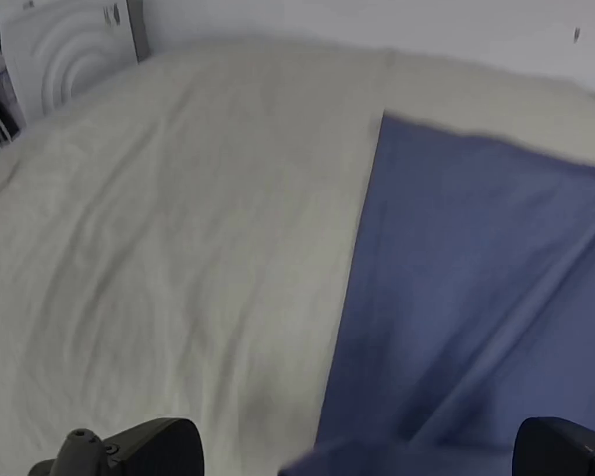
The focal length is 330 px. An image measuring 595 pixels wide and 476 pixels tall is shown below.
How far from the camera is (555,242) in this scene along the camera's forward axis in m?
0.258

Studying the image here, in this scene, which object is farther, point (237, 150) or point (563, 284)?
point (237, 150)

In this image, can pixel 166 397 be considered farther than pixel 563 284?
No

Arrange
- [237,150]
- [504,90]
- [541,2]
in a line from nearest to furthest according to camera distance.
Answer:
[237,150] < [504,90] < [541,2]

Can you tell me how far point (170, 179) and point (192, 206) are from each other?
0.069 metres

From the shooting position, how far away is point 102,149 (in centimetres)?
46.8

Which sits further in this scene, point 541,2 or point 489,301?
point 541,2

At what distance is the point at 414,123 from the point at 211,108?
0.322 meters

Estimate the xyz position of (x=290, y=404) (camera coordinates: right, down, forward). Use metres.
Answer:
(-0.007, 0.102, 0.188)

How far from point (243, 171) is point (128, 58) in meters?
1.140

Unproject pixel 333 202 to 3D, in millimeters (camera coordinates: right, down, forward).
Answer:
(35, -34, 318)

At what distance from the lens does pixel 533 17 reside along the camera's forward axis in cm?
70.6

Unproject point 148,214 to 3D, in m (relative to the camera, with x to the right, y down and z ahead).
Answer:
(-0.159, -0.027, 0.334)

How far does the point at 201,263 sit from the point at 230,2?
1171mm

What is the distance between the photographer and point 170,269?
10.91 inches

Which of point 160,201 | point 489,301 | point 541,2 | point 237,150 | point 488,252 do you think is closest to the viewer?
point 489,301

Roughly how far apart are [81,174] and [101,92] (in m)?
0.494

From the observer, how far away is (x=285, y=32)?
104.7cm

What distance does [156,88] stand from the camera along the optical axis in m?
0.669

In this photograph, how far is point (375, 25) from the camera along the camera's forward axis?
0.930 meters

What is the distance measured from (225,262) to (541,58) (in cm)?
115.7

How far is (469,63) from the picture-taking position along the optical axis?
75.3 cm

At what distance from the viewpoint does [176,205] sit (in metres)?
0.339
